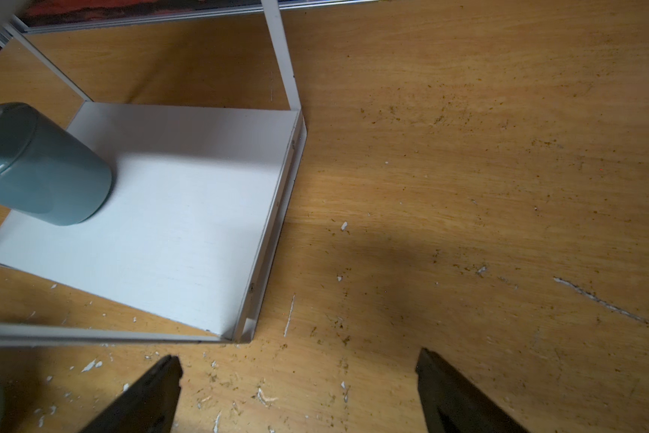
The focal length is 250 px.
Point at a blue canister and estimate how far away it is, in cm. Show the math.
Pixel: (11, 157)
Edges: (8, 207), (44, 115)
Size in pixels = sqrt((44 - 8)^2 + (207 - 115)^2) = 99 px
Real size: about 7.3 cm
Distance from the camera = focal length * real size / size in pixels = 250 * 7.3 / 99 = 18.4 cm
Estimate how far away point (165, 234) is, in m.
0.222
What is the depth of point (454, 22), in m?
0.291
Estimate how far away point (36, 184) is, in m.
0.199
